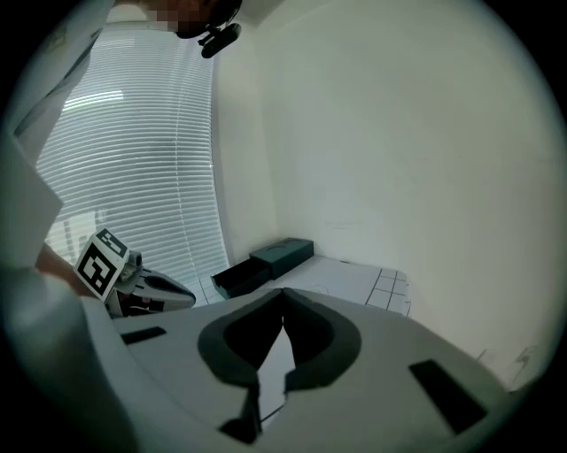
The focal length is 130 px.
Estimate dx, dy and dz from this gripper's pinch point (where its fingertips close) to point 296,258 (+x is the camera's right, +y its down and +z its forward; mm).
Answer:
(55, 78, 404)

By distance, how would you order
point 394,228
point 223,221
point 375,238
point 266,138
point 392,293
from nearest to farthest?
point 392,293, point 394,228, point 375,238, point 223,221, point 266,138

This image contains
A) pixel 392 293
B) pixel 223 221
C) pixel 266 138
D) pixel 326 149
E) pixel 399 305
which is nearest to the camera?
pixel 399 305

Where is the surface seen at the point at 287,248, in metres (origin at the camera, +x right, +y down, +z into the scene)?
(0.014, 0.097, 0.555)

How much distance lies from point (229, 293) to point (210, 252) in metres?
0.30

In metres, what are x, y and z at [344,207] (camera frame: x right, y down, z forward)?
(0.224, -0.066, 0.472)

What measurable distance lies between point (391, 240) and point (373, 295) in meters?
0.20

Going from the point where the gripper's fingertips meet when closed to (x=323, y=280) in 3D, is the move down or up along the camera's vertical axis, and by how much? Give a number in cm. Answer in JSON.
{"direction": "down", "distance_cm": 12.4}

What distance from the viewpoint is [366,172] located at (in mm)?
390

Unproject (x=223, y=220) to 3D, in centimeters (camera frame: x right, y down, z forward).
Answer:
(-28.0, -2.1, 58.9)

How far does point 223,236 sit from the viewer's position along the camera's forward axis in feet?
1.92

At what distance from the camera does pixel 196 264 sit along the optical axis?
0.52 metres

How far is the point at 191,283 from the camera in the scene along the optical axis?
1.573 feet

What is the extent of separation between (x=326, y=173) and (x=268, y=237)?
439 mm

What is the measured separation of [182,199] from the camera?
1.612 ft

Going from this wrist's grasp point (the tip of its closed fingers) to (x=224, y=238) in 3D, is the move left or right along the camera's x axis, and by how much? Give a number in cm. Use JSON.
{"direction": "left", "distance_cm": 26.8}

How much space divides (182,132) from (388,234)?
955 mm

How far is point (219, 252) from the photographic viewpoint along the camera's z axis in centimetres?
58.2

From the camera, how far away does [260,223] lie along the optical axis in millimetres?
704

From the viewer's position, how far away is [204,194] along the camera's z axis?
54.7 cm

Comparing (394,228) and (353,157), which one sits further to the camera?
(353,157)

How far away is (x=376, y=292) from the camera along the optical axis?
285 mm

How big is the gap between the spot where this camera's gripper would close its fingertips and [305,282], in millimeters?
336

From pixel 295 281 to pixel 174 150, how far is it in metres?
0.74

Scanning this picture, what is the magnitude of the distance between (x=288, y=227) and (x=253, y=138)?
55.6cm

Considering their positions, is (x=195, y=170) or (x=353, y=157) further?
(x=195, y=170)

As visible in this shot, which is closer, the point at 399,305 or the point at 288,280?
the point at 399,305
